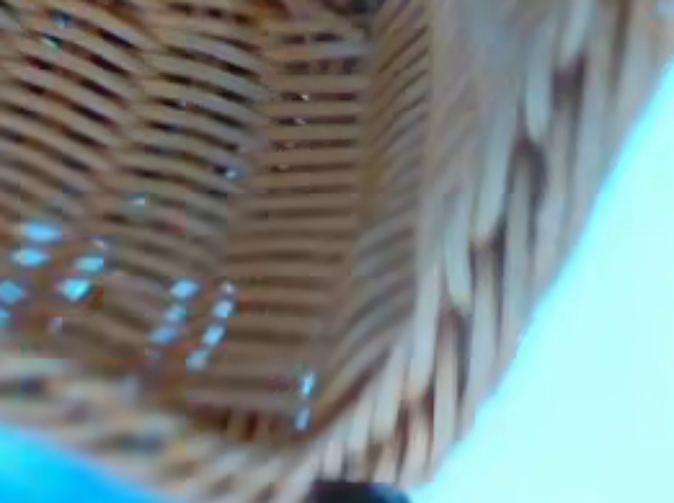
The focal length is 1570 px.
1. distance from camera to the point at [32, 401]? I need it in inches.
10.5 inches
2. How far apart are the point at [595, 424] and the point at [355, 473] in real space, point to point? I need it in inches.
6.2 inches
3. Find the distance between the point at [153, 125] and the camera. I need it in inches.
13.0 inches
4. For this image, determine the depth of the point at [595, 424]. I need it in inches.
15.9 inches
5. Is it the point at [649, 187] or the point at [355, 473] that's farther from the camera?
The point at [649, 187]
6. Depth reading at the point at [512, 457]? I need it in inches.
16.3 inches
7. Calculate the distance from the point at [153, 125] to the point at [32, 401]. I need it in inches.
3.3 inches
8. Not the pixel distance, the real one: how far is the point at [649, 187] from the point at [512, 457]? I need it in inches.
3.4 inches
